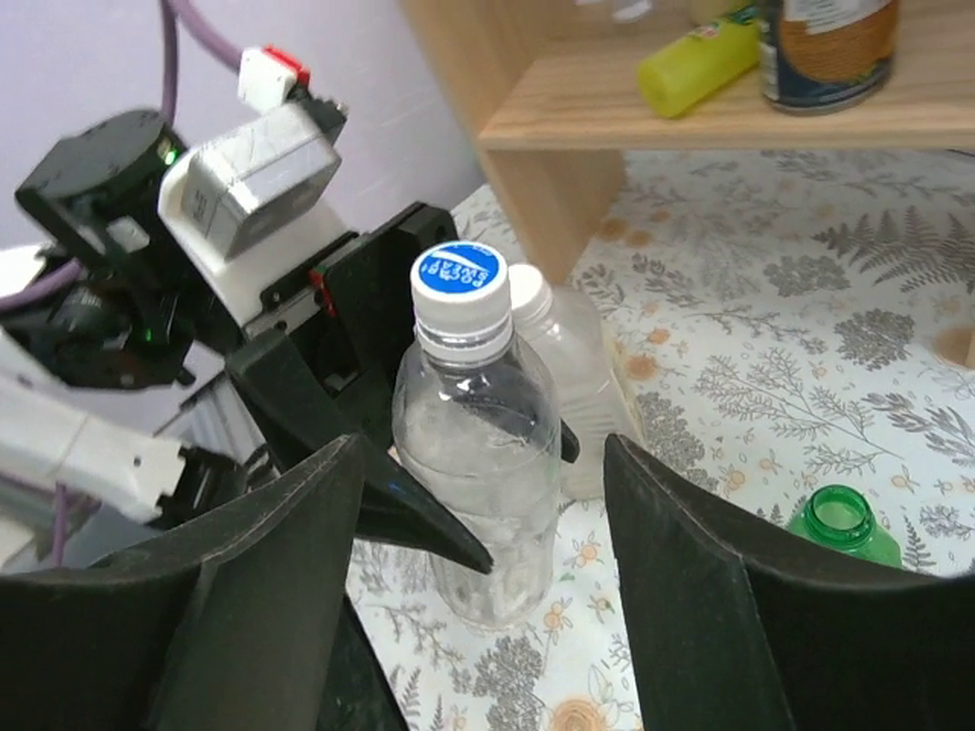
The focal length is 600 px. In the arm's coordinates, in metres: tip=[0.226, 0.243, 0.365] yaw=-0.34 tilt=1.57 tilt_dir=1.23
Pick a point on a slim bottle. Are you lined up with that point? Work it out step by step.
Slim bottle: pixel (476, 411)
Going straight down, the gripper lands at: (694, 711)
Error right in the image ≈ -0.016 m
Error up in the image ≈ 0.036 m
Image right, in the arm's axes = (cos(yaw), sin(yaw)) = (cos(-0.34), sin(-0.34)) = (0.943, -0.333)
Image up, in the arm's axes = (-sin(yaw), cos(yaw)) = (0.333, 0.943)
Move = error right × image right + error up × image up = -0.016 × (0.943, -0.333) + 0.036 × (0.333, 0.943) = (-0.003, 0.039) m
New position = tip + move = (0.226, 0.243) + (-0.003, 0.039) = (0.223, 0.282) m
Length of the move = √((-0.003)² + 0.039²) = 0.039 m
Lined up (within 0.02 m)? 0.039 ≥ 0.02, so no
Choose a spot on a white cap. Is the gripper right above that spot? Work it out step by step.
White cap: pixel (459, 277)
Going straight down, the gripper lands at: (694, 711)
Error right in the image ≈ -0.003 m
Error up in the image ≈ 0.052 m
Image right, in the arm's axes = (cos(yaw), sin(yaw)) = (cos(-0.34), sin(-0.34)) = (0.943, -0.333)
Image up, in the arm's axes = (-sin(yaw), cos(yaw)) = (0.333, 0.943)
Move = error right × image right + error up × image up = -0.003 × (0.943, -0.333) + 0.052 × (0.333, 0.943) = (0.014, 0.050) m
New position = tip + move = (0.226, 0.243) + (0.014, 0.050) = (0.240, 0.293) m
Length of the move = √(0.014² + 0.050²) = 0.052 m
Lined up (within 0.02 m)? 0.052 ≥ 0.02, so no
